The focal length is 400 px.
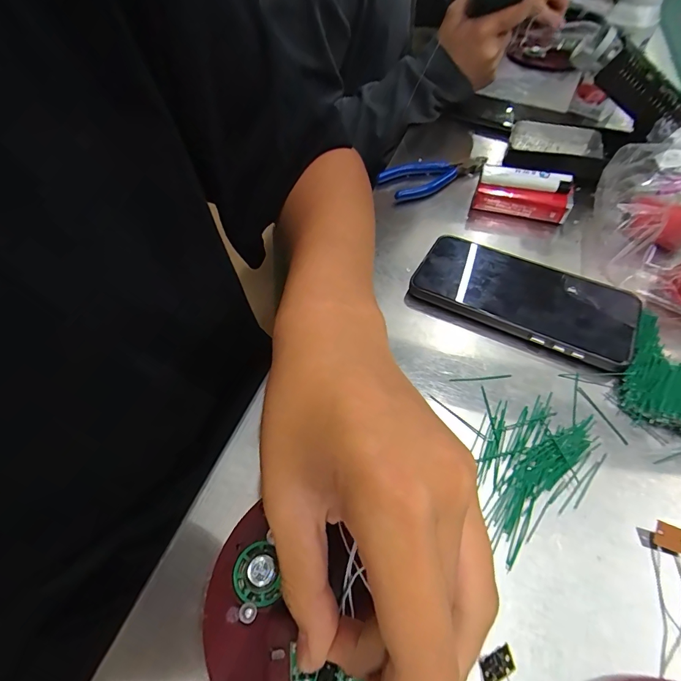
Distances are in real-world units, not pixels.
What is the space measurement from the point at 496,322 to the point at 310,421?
7.84 inches

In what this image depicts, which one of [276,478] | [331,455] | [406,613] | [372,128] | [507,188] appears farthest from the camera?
[372,128]

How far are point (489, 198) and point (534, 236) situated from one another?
5.8 cm

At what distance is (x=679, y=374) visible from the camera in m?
0.265

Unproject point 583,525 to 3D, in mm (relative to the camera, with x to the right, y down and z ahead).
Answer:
(135, 103, 220)

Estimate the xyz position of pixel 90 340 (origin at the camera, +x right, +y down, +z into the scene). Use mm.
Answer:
(-208, 0, 330)

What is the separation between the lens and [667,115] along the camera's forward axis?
1.200 feet

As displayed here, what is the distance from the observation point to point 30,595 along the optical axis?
0.283 metres

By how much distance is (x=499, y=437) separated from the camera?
25.2 cm

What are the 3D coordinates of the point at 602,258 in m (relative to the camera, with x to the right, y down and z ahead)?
(0.206, -0.065, 0.313)

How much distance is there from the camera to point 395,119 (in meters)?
0.523

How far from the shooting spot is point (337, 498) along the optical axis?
0.134m

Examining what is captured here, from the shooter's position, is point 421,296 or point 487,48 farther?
point 487,48

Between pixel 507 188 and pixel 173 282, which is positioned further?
pixel 507 188

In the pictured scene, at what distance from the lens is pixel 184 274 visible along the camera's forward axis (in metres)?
0.309

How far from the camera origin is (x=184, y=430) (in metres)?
0.345

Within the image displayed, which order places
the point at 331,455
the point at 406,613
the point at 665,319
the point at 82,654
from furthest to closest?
the point at 665,319 > the point at 82,654 > the point at 331,455 > the point at 406,613

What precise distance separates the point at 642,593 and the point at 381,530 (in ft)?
0.585

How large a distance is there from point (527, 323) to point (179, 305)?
0.888 feet

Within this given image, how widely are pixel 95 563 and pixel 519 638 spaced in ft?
0.988

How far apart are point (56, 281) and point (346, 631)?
1.050 feet

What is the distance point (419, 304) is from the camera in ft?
1.067

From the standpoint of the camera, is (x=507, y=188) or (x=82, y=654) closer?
(x=82, y=654)
